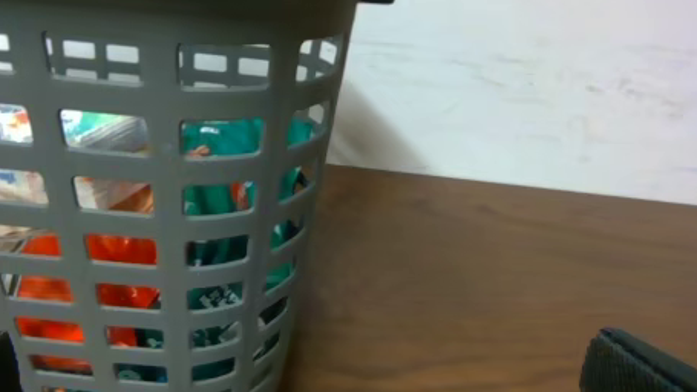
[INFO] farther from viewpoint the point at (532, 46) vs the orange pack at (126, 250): the point at (532, 46)
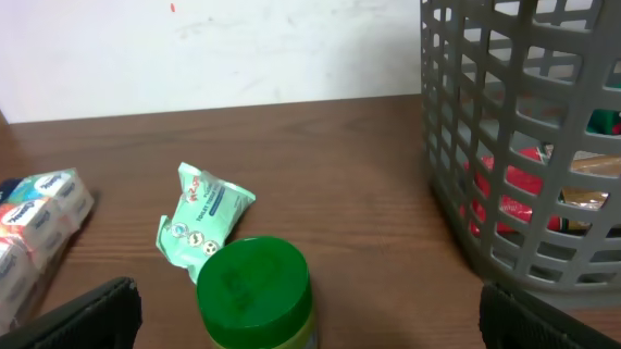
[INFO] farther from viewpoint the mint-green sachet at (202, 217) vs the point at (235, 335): the mint-green sachet at (202, 217)
